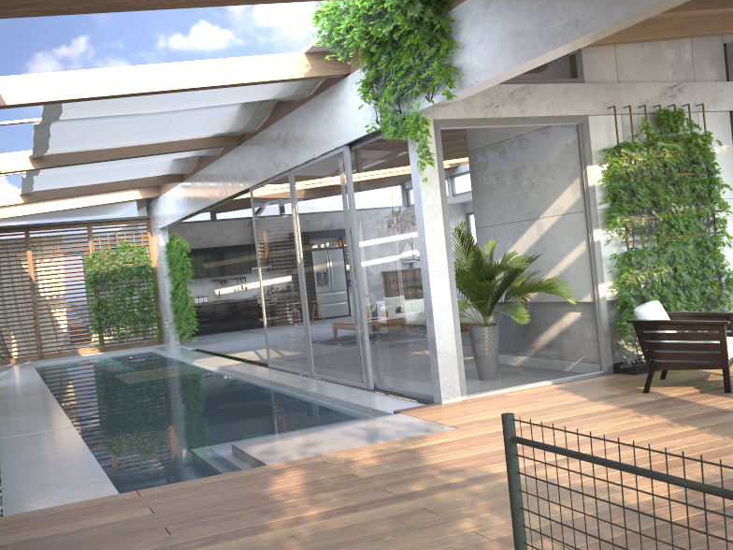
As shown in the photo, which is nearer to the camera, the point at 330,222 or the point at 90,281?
the point at 330,222

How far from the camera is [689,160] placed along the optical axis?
29.2ft

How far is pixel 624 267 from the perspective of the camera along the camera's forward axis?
27.8ft

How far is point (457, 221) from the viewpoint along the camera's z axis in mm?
7945

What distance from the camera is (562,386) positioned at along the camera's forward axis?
26.5 ft

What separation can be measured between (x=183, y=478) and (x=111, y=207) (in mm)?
14600

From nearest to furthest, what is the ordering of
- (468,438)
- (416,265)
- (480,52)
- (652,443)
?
(652,443)
(468,438)
(480,52)
(416,265)

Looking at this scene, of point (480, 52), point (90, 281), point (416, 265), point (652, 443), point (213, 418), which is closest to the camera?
point (652, 443)

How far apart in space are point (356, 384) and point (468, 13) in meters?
4.48

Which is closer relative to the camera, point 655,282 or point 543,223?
point 543,223

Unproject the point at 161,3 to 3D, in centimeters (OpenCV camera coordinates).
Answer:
(-136, -180, 544)

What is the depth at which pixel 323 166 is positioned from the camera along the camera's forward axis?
32.2 ft

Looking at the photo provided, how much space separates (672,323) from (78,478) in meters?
5.00

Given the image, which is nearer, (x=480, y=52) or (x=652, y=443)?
(x=652, y=443)

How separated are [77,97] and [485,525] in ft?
18.6

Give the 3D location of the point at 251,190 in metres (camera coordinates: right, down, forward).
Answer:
(-1.74, -1.28, 12.45)

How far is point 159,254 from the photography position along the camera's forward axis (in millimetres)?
19417

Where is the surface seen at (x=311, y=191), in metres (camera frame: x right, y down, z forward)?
(-0.68, -1.03, 10.23)

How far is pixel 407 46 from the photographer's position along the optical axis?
736 centimetres

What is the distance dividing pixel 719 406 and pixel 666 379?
146 centimetres

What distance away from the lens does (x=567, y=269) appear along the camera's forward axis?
8465 mm

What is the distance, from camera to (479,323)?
8.01 metres

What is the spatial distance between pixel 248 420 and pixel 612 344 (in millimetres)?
3853
